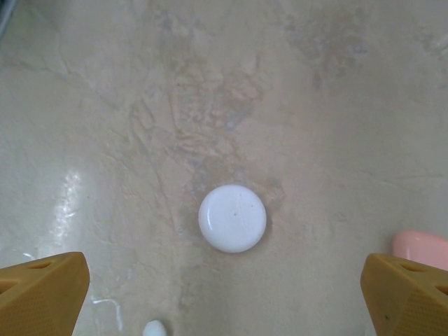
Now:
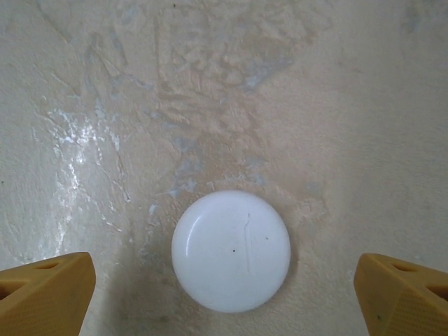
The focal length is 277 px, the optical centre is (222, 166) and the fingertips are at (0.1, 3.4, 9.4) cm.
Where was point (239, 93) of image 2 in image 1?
[224, 131]
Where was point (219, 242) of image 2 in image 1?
[226, 211]
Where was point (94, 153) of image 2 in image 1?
[142, 175]
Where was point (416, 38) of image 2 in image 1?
[321, 91]
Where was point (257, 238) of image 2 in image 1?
[246, 206]
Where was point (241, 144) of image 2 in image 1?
[229, 161]
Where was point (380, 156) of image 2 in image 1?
[310, 160]
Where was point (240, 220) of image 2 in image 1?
[236, 198]
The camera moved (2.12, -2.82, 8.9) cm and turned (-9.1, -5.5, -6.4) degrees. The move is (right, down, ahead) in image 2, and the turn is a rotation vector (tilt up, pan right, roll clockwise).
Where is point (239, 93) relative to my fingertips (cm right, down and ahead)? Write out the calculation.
Match in image 1: (224, 131)
Lens distortion: small
Without the rotation = (224, 131) rotated by (9.1, 5.5, 6.4) degrees = (258, 87)
Parallax in x = 258 - 239 = 19 px
Pixels from centre = 258 - 222 = 36 px
Depth = (focal length * move right - pixels from centre * move ahead) / parallax = (277 * 2.12 - 36 * 8.9) / 19 = (587.24 - 320.4) / 19 = 266.84 / 19 = 14.0 cm
Right of the camera = (x - centre x) * depth / focal length = (239 - 222) * 14.0 / 277 = 0.9 cm
Down from the camera = (y - centre y) * depth / focal length = (93 - 166) * 14.0 / 277 = -3.7 cm
From the fingertips = (right, down, depth) - fingertips = (0.9, -3.7, 14.0) - (0.1, 3.4, 9.4) = (0.8, -7.1, 4.6) cm
Would the fingertips close on that exact spot? no
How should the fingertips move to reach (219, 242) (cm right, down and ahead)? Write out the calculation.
Match in image 1: (226, 211)
Lens distortion: small
Without the rotation = (226, 211) rotated by (9.1, 5.5, 6.4) degrees = (250, 168)
Parallax in y = 168 - 242 = -74 px
Pixels from centre = 168 - 166 = 2 px
Depth = (focal length * move down - pixels from centre * move ahead) / parallax = (277 * (-2.82) - 2 * 8.9) / (-74) = (-781.14 - 17.8) / (-74) = -798.94 / (-74) = 10.8 cm
Right of the camera = (x - centre x) * depth / focal length = (219 - 222) * 10.8 / 277 = -0.1 cm
Down from the camera = (y - centre y) * depth / focal length = (242 - 166) * 10.8 / 277 = 3.0 cm
From the fingertips = (right, down, depth) - fingertips = (-0.1, 3.0, 10.8) - (0.1, 3.4, 9.4) = (-0.2, -0.4, 1.4) cm
Would the fingertips close on that exact spot? maybe
